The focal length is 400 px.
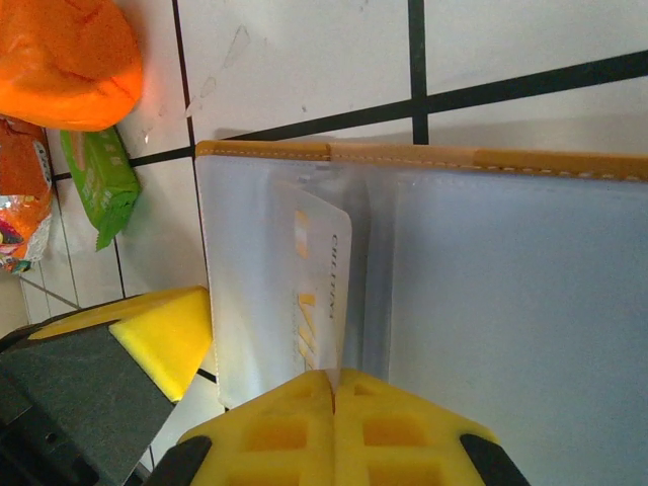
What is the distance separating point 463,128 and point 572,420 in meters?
0.062

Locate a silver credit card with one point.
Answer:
(318, 295)

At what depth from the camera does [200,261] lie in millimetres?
169

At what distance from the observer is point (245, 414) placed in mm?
71

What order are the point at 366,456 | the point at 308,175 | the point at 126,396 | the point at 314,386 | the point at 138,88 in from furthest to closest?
the point at 138,88 → the point at 126,396 → the point at 308,175 → the point at 314,386 → the point at 366,456

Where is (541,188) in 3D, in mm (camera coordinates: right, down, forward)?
(40, -11, 73)

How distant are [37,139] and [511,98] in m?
0.313

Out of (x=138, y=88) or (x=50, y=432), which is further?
(x=138, y=88)

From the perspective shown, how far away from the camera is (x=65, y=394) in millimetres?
127

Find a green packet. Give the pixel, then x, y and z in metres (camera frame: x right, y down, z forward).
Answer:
(96, 182), at (-0.110, -0.031, 0.193)

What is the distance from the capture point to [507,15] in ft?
0.247

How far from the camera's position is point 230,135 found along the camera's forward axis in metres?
0.140

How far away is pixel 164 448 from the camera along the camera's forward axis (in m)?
0.244

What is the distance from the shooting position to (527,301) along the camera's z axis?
7.8cm

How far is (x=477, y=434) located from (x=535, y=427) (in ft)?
0.092

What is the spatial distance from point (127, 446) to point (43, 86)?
0.416 ft

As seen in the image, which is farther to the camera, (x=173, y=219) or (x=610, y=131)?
(x=173, y=219)

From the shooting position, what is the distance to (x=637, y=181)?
2.53 inches

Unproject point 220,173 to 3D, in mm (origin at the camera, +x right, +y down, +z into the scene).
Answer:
(-34, -24, 131)
